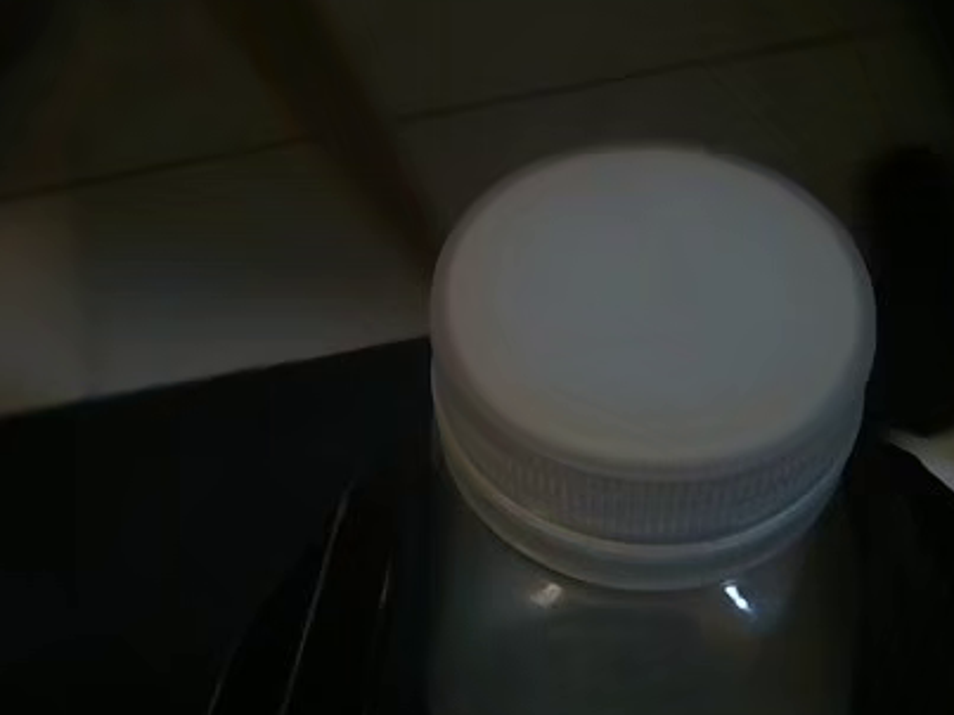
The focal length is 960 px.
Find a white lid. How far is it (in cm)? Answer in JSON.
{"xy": [656, 316], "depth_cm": 7.6}
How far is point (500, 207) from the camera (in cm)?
8.6
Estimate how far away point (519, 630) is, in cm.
8.1
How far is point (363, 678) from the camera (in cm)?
7.1
